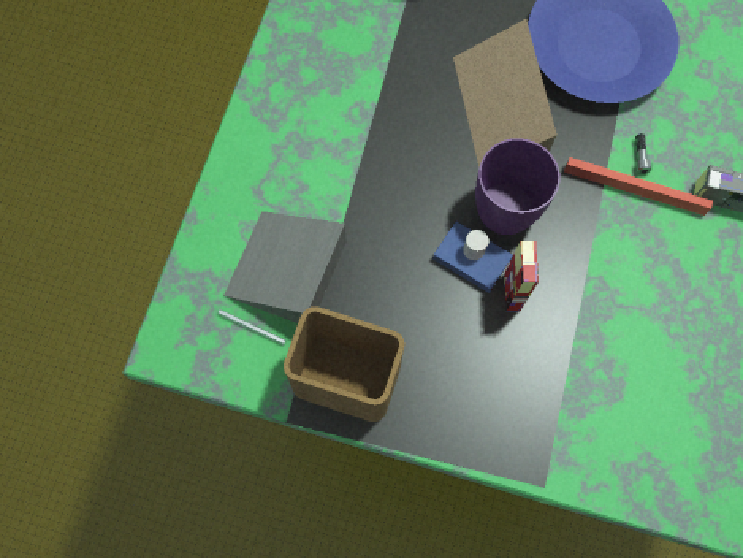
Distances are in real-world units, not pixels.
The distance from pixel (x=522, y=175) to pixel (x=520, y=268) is 13.5 cm.
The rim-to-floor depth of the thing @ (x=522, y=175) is 7.2 cm.
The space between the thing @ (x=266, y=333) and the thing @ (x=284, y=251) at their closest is 1.4 cm.
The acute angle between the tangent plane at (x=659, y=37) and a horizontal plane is 26°.
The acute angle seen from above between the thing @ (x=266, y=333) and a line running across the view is 26°.
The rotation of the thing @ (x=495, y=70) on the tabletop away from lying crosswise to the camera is 80°.
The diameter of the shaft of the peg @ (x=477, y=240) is 2.1 cm.
